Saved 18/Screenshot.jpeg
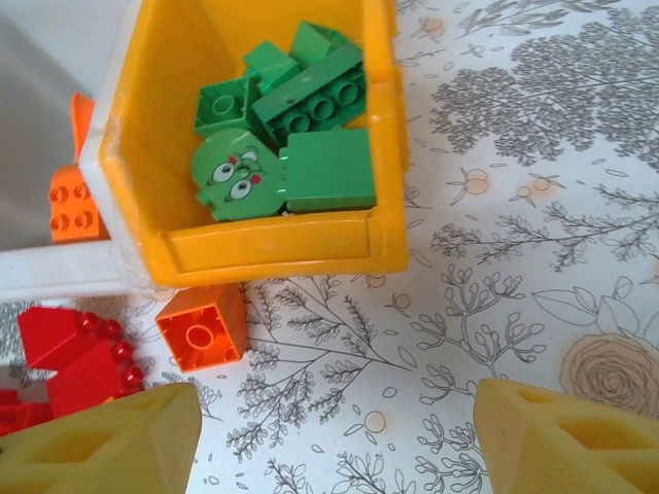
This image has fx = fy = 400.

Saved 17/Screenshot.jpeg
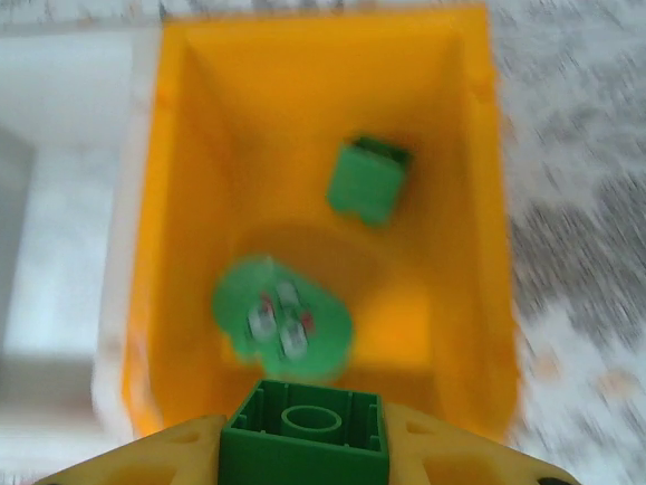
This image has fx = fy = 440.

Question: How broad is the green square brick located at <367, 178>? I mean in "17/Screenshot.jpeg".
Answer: 3.1 cm.

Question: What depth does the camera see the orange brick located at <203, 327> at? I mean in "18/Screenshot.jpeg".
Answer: 18.5 cm.

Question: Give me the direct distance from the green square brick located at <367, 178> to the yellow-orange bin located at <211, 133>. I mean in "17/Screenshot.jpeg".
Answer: 7.0 cm.

